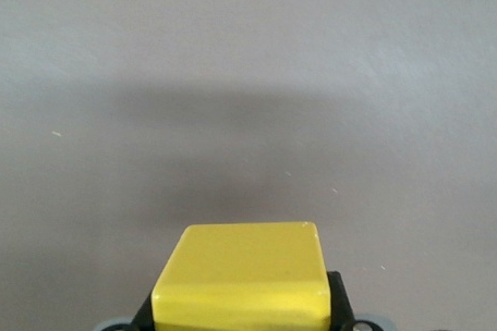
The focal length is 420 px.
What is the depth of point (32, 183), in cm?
38.8
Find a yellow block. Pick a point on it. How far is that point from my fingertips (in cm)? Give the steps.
Where the fingertips would meet: at (250, 292), depth: about 16.4 cm
Yellow block: at (240, 294), depth: about 12.5 cm
Ahead = object depth - fingertip depth = 12.5 - 16.4 = -3.9 cm
Right of the fingertips: about 0.0 cm
Down from the fingertips: about -1.4 cm
Distance = sqrt(ahead^2 + right^2 + down^2) = sqrt((-3.9)^2 + 0.0^2 + (-1.4)^2) = 4.1 cm
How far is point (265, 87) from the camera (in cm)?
35.7
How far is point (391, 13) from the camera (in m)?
0.340
